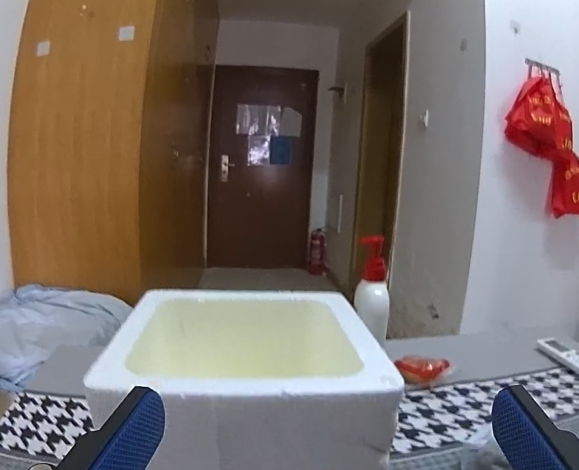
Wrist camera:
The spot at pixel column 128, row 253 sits 141cm from the camera.
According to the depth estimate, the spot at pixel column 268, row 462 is 20cm from the camera.
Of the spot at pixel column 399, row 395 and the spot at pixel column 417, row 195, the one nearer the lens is the spot at pixel column 399, row 395.
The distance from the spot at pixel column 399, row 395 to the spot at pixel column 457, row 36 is 180cm.
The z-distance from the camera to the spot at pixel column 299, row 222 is 406cm.
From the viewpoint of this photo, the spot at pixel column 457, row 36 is 153cm away.
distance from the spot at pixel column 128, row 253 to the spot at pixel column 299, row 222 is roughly 275cm
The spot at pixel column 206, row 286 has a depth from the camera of 338cm.
